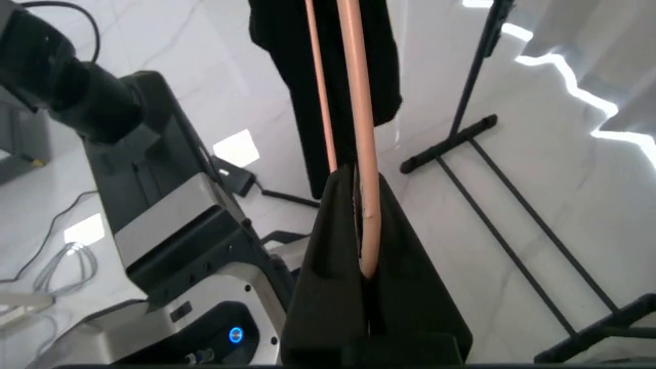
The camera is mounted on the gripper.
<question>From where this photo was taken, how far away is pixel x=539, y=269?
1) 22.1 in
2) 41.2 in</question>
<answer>2) 41.2 in</answer>
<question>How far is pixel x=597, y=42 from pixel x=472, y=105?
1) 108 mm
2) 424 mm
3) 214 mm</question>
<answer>2) 424 mm</answer>
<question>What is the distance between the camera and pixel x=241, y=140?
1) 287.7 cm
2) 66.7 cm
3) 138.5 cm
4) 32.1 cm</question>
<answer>3) 138.5 cm</answer>
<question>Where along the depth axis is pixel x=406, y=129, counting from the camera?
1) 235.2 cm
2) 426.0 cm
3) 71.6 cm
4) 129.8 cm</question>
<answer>4) 129.8 cm</answer>
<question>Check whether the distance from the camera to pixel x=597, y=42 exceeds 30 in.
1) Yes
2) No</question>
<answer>1) Yes</answer>
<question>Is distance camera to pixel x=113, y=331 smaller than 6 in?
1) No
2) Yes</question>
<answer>1) No</answer>
